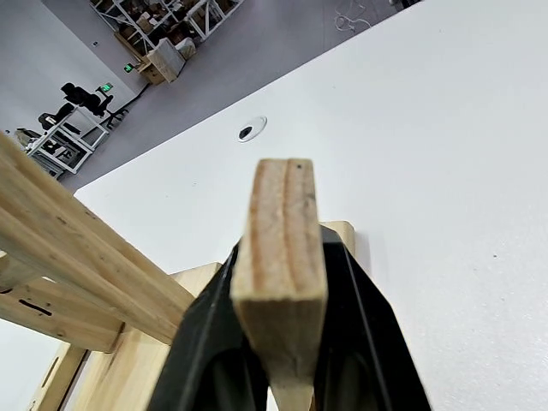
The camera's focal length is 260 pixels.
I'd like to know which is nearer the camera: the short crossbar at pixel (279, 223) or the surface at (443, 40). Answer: the short crossbar at pixel (279, 223)
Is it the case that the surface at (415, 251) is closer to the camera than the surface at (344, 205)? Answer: yes
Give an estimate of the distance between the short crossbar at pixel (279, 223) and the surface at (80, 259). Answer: about 14.2 cm
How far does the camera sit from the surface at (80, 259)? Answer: about 14.5 cm
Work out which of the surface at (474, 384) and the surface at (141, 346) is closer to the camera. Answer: the surface at (474, 384)
